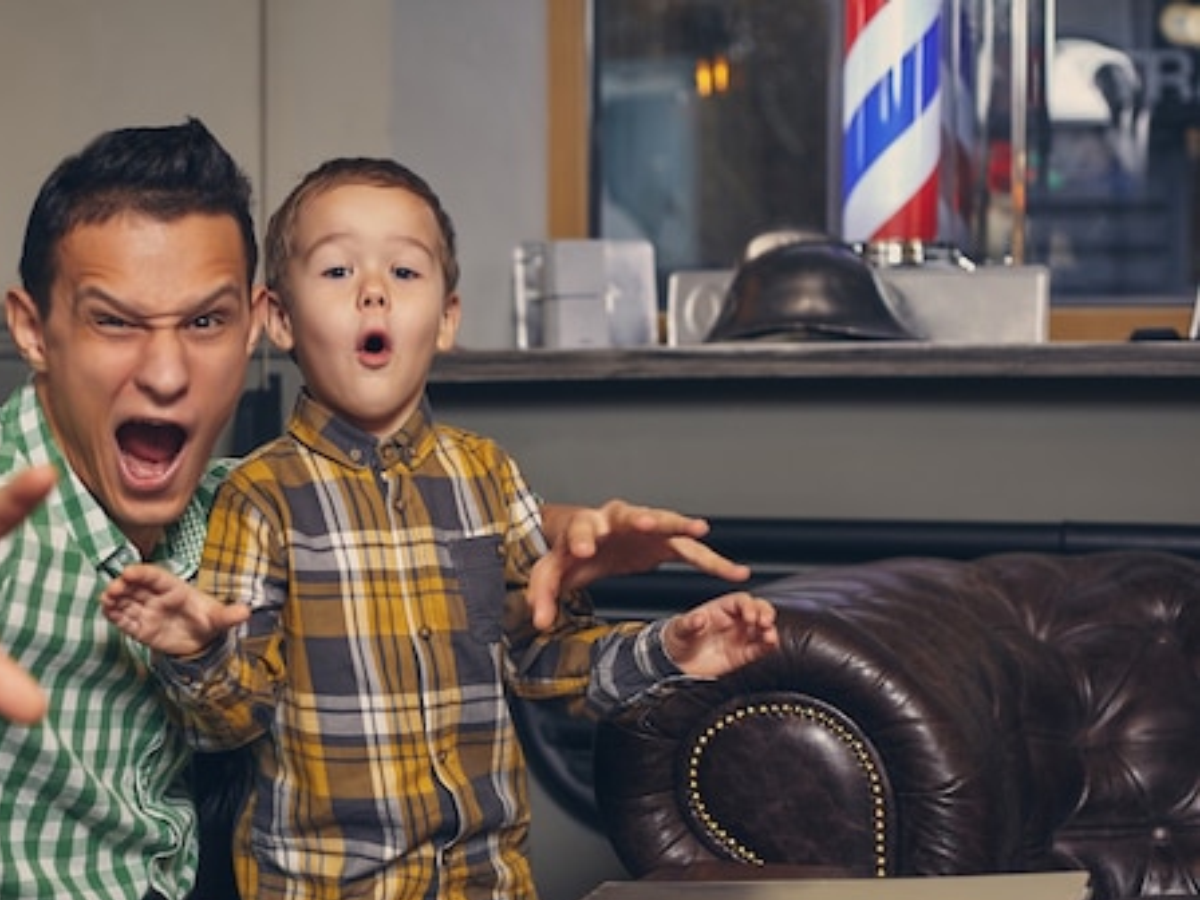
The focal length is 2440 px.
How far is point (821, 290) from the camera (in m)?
3.260
